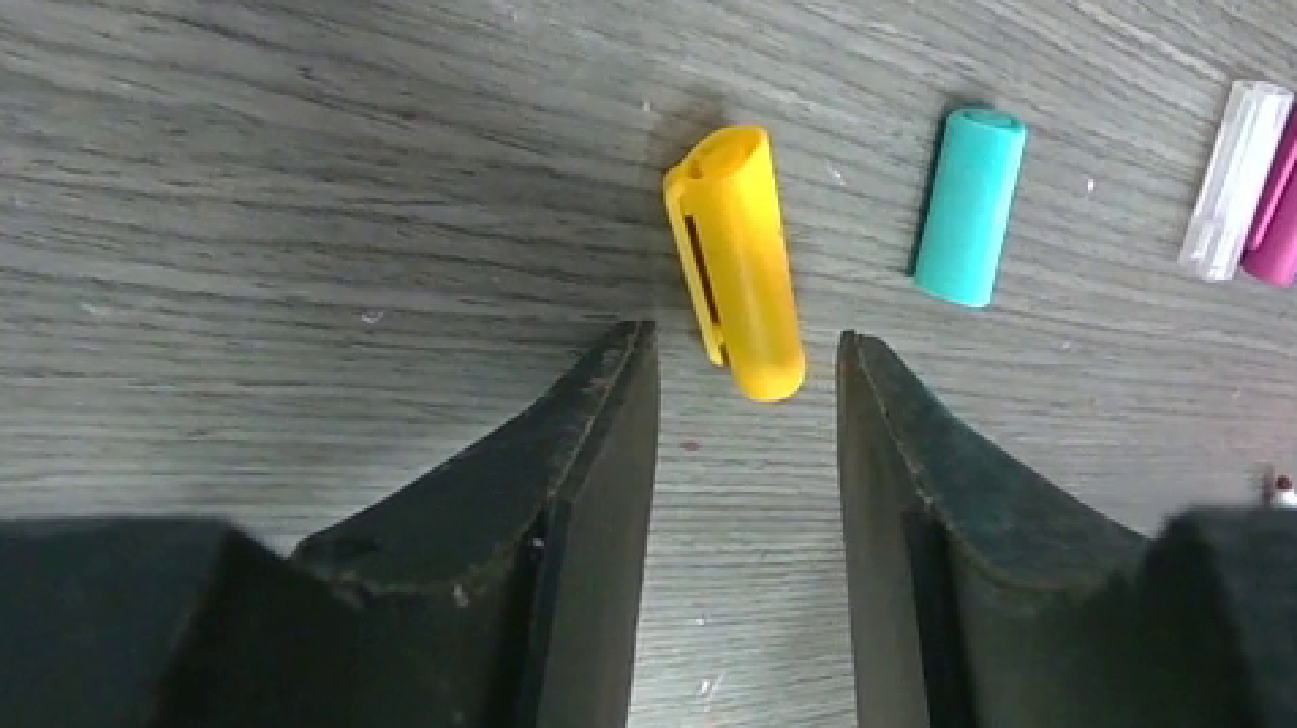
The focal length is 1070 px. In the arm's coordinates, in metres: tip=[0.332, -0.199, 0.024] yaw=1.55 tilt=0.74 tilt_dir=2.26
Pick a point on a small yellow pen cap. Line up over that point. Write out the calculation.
Small yellow pen cap: at (721, 194)
Where the gripper would land: (740, 347)
Offset right in the image ≈ -0.005 m
Offset up in the image ≈ 0.025 m
Image right, in the arm's axes = (cos(yaw), sin(yaw)) = (cos(1.55), sin(1.55)) = (0.021, 1.000)
Image up, in the arm's axes = (-sin(yaw), cos(yaw)) = (-1.000, 0.021)
Move = offset right × image right + offset up × image up = -0.005 × (0.021, 1.000) + 0.025 × (-1.000, 0.021) = (-0.025, -0.004) m
New position = tip + move = (0.332, -0.199) + (-0.025, -0.004) = (0.307, -0.203) m
Length of the move = √((-0.025)² + (-0.004)²) = 0.025 m
Already lined up (within 0.02 m)? 0.025 ≥ 0.02, so no
